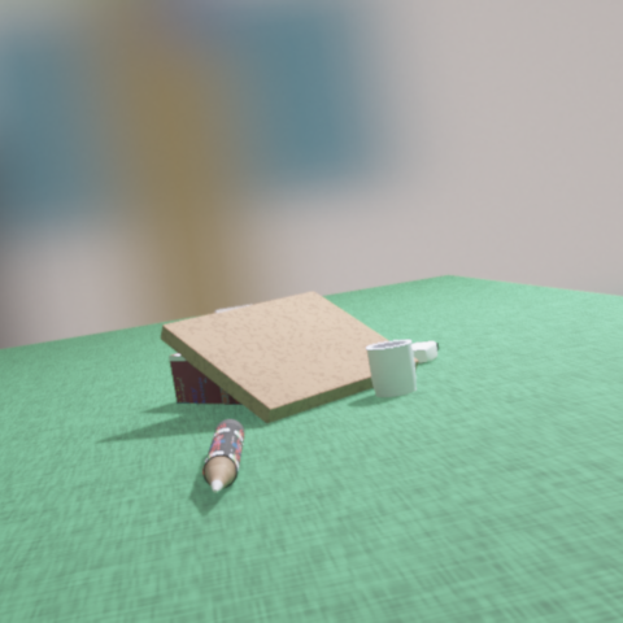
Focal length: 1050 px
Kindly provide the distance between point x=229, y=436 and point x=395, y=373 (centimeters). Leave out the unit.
17.7

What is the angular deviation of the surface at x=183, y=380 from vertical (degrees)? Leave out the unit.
0

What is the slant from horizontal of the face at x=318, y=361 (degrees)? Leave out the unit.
30

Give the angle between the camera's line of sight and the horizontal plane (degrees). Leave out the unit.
5

